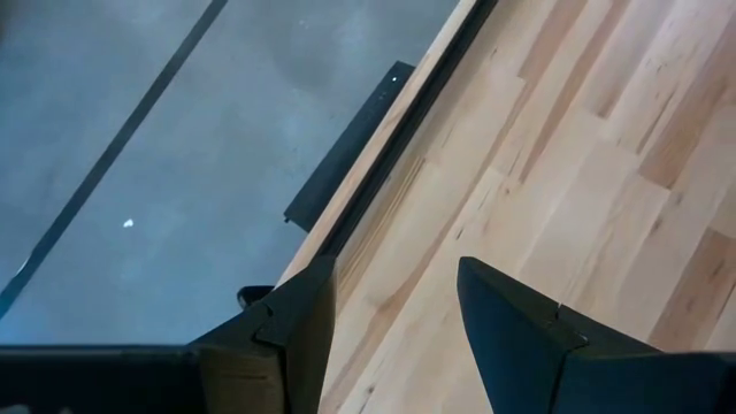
Between point (695,216) and point (207,161), the one that comes first in depth is point (695,216).
In camera coordinates, point (74,115) has a depth of 5 feet.
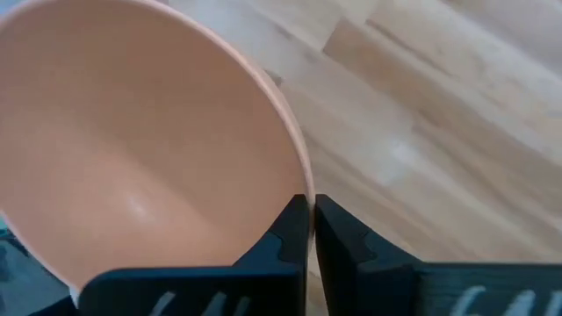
Between point (534,46) and point (216,209), the one that comes first in depth is point (216,209).
In camera coordinates, point (335,149) has a depth of 1 foot.
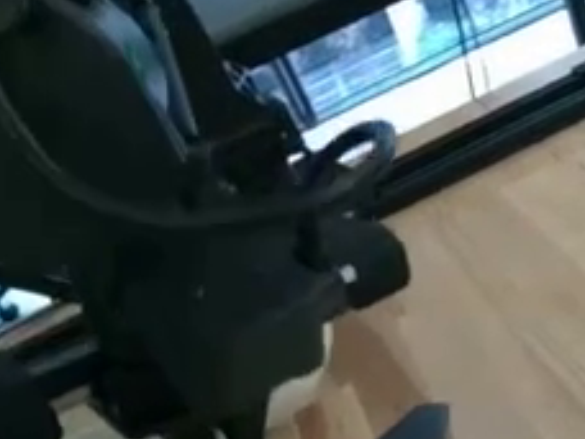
Between point (416,80) and point (168,412), the one that comes first in depth is point (168,412).
In camera coordinates, point (558,206) has a depth of 2 feet.
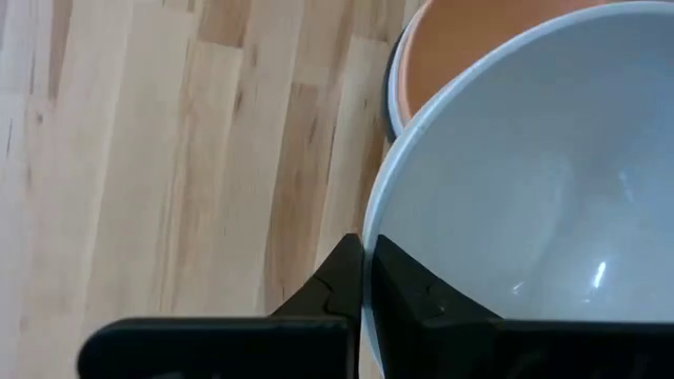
Between point (355,142) and point (461,270), the one that comes first in depth is point (461,270).
In camera coordinates, point (256,162) has a depth of 1 foot.
